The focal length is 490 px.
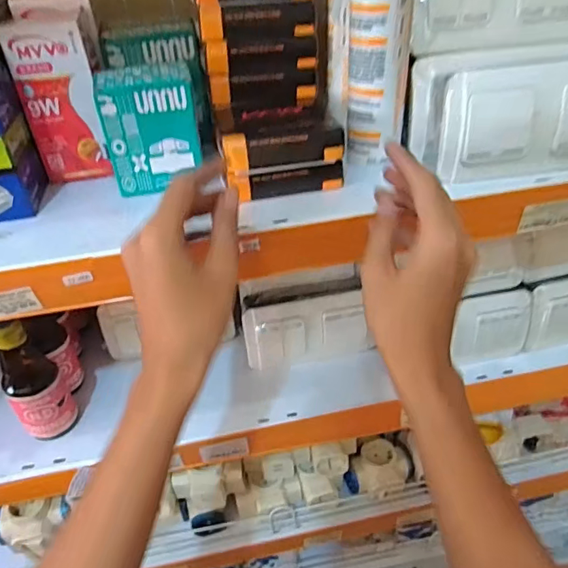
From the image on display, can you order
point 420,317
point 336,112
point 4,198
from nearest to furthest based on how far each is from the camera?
point 420,317, point 4,198, point 336,112

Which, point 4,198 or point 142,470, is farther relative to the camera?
point 4,198

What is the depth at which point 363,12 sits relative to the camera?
38.5 cm

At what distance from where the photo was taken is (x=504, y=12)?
1.351 feet

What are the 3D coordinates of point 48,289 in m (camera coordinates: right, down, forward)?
(-0.169, 0.005, 0.348)

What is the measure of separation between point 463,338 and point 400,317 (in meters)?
0.271

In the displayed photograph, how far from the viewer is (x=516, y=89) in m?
0.374

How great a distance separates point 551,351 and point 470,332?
11.4 cm

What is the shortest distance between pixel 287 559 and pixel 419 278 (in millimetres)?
619

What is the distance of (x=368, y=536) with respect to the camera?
0.745 meters

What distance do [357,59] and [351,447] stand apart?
0.451 meters

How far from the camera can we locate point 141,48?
0.456m

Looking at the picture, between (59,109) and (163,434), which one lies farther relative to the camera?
(59,109)

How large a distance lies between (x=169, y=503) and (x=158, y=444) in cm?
40.5

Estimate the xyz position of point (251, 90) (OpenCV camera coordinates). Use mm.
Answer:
(-28, -167, 445)

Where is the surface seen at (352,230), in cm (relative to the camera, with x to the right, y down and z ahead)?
(5.2, -3.9, 37.8)

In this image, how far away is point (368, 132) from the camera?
1.386 feet

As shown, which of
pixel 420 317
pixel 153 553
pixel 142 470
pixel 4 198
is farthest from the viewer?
pixel 153 553

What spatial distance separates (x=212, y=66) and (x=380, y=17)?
0.459ft

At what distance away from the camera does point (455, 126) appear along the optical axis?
1.244 feet

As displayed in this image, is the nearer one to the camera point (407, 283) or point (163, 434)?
point (163, 434)

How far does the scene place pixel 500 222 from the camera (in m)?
0.406

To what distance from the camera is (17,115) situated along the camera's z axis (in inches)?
16.29
